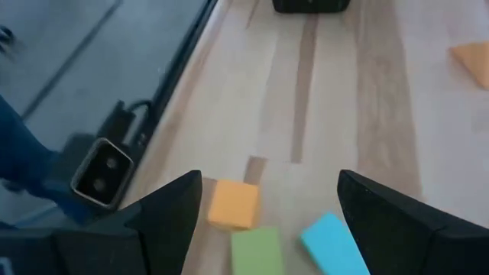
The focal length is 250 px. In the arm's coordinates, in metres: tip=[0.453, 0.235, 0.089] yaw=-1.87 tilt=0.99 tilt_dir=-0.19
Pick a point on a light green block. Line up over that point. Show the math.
Light green block: at (255, 244)
Going straight down, the gripper lands at: (282, 234)
Offset right in the picture ≈ -0.015 m
Offset up in the picture ≈ -0.012 m
Picture right, in the arm's axes = (cos(yaw), sin(yaw)) = (cos(-1.87), sin(-1.87)) = (-0.295, -0.956)
Picture up, in the arm's axes = (-sin(yaw), cos(yaw)) = (0.956, -0.295)
Move = offset right * picture right + offset up * picture up = -0.015 * (-0.295, -0.956) + (-0.012) * (0.956, -0.295) = (-0.007, 0.018) m
Goal = tip + move = (0.453, 0.235) + (-0.007, 0.018) = (0.446, 0.253) m
Distance to move = sqrt((-0.007)^2 + 0.018^2) = 0.019 m
Lined up before the move (within 0.02 m)? 0.019 < 0.02, so yes
